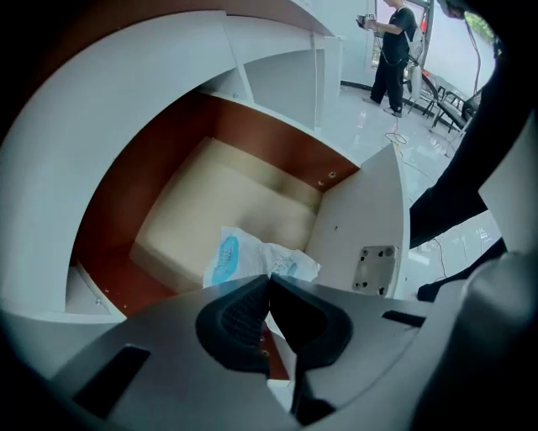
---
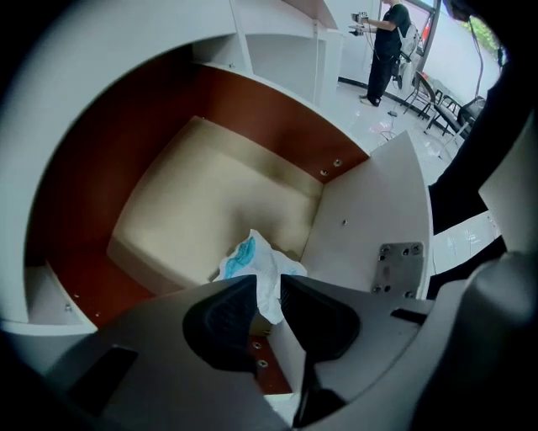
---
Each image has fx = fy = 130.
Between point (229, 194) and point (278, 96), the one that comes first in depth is point (278, 96).
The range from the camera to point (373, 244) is 97 mm.
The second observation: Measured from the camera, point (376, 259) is 88 mm away.
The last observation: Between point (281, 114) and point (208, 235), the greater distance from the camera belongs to point (208, 235).
